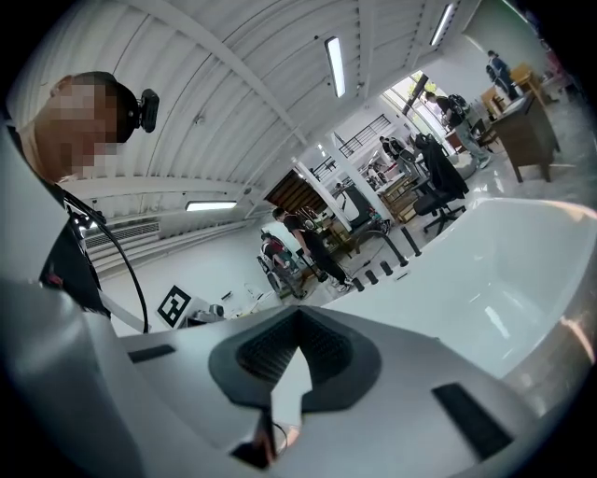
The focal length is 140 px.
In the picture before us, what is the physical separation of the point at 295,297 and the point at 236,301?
1319 millimetres

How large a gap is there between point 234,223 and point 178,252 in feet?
5.28

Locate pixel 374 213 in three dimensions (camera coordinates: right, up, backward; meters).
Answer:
(1.812, 0.547, -3.005)

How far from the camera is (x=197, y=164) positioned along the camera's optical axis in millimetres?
1669

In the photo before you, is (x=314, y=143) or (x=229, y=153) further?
(x=314, y=143)

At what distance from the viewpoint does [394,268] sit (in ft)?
2.29

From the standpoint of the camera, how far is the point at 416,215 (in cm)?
207.4

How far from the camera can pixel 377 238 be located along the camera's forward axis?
2628mm

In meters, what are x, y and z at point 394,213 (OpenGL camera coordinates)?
(1.966, 0.474, -2.487)

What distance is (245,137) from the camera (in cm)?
188.2

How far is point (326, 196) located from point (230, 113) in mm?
2616

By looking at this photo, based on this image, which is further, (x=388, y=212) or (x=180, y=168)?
(x=388, y=212)

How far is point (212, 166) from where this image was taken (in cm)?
191.8

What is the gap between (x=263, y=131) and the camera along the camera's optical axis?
199.2 centimetres

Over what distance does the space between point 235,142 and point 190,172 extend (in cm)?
81.5

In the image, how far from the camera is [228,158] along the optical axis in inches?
79.08

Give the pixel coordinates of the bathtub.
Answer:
(523, 271)

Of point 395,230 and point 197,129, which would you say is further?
point 395,230
